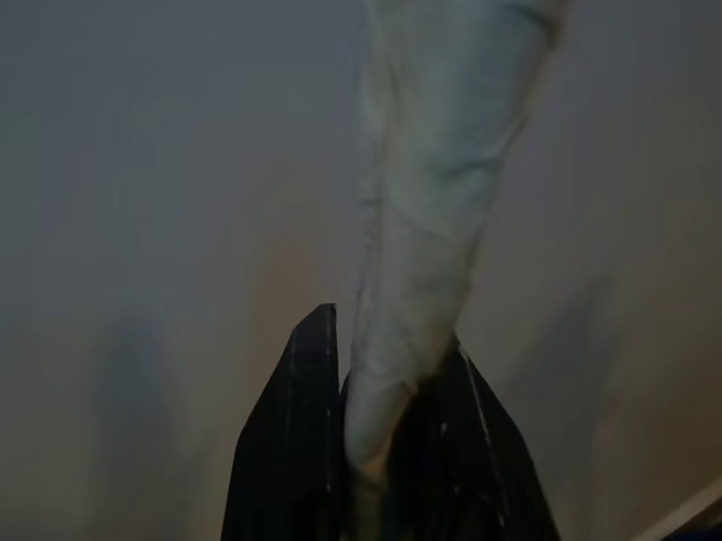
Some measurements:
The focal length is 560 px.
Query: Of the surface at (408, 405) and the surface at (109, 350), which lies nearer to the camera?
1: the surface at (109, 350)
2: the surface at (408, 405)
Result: 2: the surface at (408, 405)
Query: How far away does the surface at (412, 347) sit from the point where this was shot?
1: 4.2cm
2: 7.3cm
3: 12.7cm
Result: 2: 7.3cm
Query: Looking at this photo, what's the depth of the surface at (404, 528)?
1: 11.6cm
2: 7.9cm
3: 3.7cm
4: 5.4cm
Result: 2: 7.9cm
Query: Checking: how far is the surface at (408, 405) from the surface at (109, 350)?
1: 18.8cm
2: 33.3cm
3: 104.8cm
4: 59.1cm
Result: 1: 18.8cm
